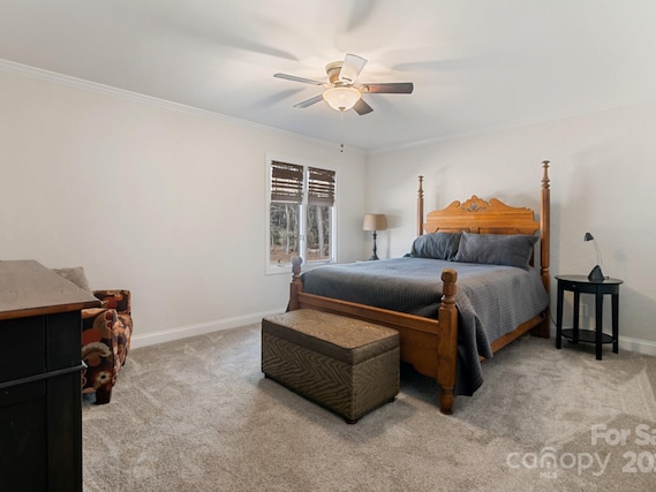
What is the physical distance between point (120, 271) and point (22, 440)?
2752mm

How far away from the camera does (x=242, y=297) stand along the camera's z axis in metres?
4.25

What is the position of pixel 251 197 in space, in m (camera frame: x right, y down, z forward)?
(-0.90, -0.58, 4.29)

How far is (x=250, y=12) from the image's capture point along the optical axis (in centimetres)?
209

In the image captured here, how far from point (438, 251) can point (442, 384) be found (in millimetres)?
2191

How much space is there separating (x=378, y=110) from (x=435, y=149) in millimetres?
1411

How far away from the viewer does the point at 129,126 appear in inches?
134

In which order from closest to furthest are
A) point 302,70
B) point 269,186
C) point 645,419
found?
point 645,419, point 302,70, point 269,186

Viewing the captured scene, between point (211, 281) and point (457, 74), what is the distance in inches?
123

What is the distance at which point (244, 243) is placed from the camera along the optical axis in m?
4.26

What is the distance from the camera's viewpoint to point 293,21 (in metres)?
2.17

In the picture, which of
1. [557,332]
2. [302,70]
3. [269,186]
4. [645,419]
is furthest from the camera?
[269,186]

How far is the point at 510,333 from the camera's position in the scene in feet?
9.56

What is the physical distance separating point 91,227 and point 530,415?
3.70 m

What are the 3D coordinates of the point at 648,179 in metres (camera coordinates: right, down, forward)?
(2.93, -0.61, 3.16)

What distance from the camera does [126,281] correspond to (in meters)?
3.41

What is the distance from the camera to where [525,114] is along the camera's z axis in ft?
12.2

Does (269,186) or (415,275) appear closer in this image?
(415,275)

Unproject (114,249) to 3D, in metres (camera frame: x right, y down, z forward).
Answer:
(-1.95, 0.03, 3.35)

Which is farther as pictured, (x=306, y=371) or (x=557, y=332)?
(x=557, y=332)

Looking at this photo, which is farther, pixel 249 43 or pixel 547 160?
pixel 547 160

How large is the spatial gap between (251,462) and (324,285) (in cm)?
157

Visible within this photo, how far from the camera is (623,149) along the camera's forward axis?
3.30 m
